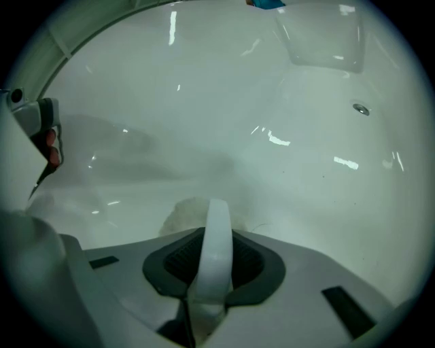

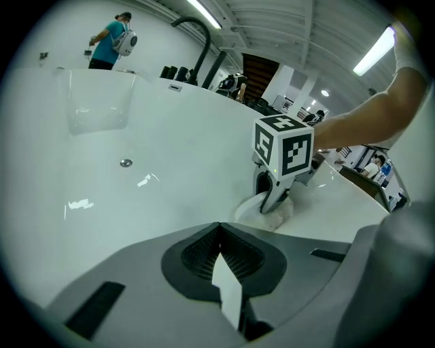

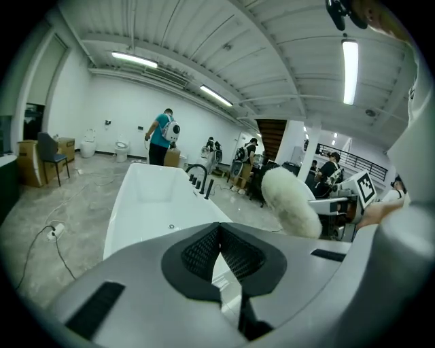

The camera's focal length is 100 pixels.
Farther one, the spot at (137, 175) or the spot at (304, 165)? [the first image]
The spot at (304, 165), by depth.
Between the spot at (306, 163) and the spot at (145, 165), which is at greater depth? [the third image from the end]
The spot at (306, 163) is further.
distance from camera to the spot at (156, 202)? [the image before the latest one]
That's 37.9 cm.
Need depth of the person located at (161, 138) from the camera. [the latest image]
About 193.5 cm.
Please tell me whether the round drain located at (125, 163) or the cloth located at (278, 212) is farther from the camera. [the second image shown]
Farther: the round drain
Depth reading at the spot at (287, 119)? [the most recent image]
The camera is 284.9 cm from the spot at (287, 119).
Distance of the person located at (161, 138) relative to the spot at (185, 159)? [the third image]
Close to 156.7 cm.
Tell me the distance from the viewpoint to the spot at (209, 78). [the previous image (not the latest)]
Maybe 32.1 cm.
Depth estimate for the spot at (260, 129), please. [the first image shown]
Estimated at 25.7 cm.
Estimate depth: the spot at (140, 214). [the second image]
31.6 cm.
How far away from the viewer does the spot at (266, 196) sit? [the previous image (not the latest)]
The spot at (266, 196) sits about 20.3 cm away.
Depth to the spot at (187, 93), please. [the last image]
Around 283.4 cm.
